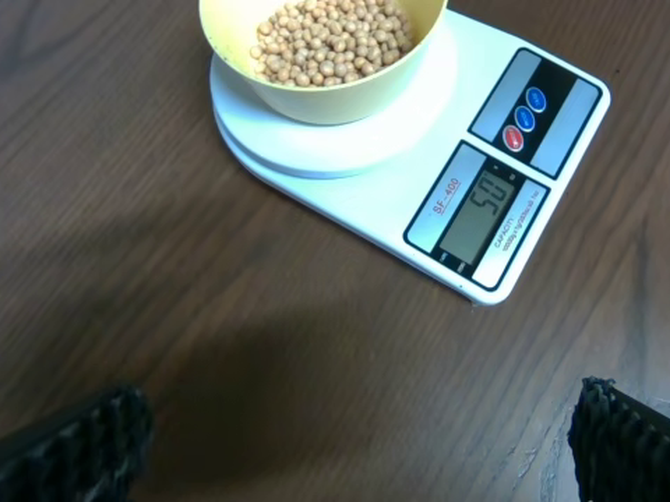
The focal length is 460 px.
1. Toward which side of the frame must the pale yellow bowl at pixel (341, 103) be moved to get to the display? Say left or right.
right
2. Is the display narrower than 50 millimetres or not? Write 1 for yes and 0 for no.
1
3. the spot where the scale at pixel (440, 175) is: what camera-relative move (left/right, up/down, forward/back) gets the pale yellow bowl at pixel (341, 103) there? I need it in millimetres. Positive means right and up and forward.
[52, -28, 33]
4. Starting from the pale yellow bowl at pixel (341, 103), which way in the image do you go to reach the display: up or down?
down
